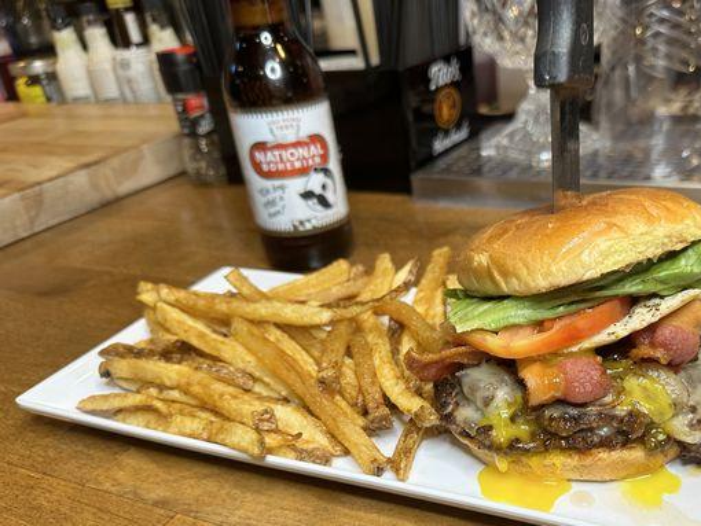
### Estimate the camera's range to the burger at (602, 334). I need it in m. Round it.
0.38 metres.

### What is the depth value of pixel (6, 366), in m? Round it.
0.52 metres.

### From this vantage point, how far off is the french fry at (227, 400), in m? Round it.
0.41 metres.

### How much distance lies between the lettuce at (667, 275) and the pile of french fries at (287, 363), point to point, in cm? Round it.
16 centimetres.

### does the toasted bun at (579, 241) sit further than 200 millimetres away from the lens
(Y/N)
Y.

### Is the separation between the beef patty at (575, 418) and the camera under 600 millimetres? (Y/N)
Y.

